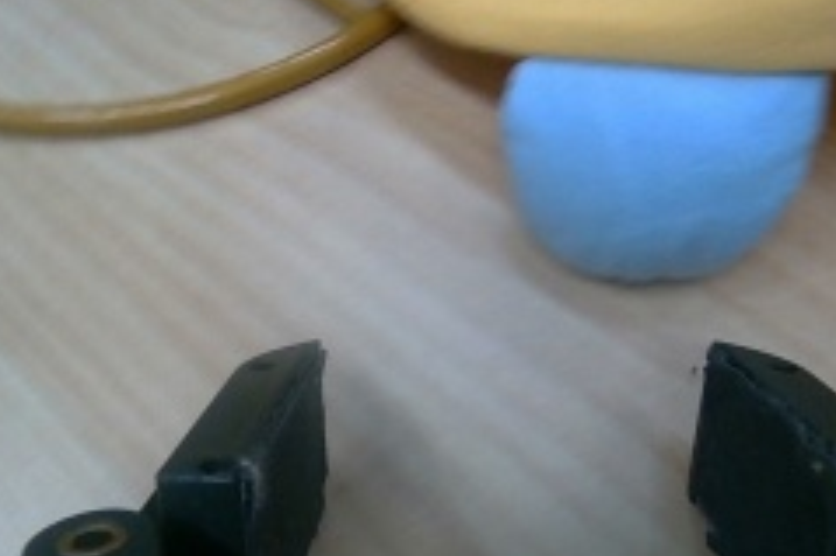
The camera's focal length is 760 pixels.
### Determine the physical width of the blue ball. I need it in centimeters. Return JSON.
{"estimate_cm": 4.3}

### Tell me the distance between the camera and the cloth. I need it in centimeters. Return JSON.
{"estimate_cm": 9.9}

